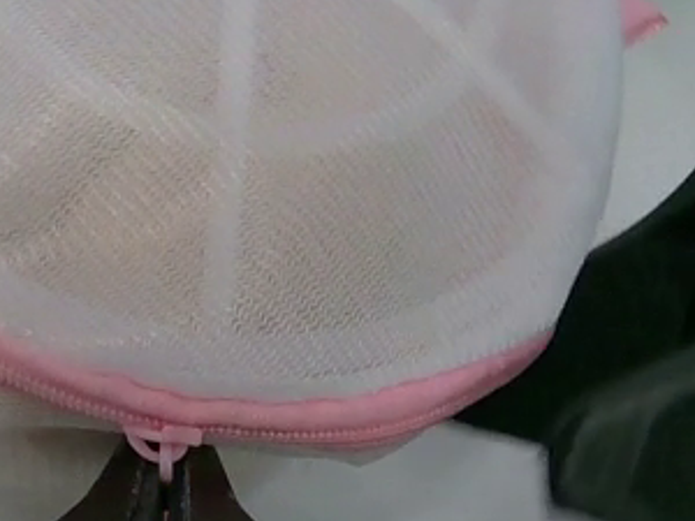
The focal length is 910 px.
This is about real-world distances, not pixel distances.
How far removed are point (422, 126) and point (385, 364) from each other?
0.04 meters

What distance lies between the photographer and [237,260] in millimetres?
125

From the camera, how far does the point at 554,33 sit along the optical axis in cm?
16.4

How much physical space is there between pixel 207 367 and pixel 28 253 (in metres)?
0.03

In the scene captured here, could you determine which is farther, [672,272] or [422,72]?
[672,272]

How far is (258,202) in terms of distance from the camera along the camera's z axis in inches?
5.03

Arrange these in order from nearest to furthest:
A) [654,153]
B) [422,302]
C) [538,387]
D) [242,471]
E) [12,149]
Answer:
[12,149], [422,302], [538,387], [242,471], [654,153]

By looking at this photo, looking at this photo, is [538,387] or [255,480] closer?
[538,387]

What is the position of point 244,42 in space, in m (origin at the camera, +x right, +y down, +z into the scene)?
(-0.015, -0.031, 0.132)

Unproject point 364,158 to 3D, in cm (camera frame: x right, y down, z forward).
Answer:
(0.2, -1.5, 13.6)

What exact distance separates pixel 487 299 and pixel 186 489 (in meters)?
0.06

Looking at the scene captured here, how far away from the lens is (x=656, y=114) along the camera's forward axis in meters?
0.48

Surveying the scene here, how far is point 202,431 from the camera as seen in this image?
12.4cm

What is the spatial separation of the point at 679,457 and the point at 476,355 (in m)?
0.04

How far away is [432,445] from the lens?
1.070ft

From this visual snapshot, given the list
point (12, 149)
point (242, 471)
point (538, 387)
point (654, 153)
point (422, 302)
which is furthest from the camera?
point (654, 153)

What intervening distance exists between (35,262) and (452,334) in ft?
0.20

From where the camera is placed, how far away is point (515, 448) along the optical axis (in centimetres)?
34.7

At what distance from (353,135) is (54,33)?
0.04 metres

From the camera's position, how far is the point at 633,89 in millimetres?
478

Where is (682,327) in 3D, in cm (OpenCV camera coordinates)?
(7.2, 1.5, 20.9)

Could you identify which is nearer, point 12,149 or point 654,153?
point 12,149

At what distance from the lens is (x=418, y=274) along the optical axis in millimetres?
139
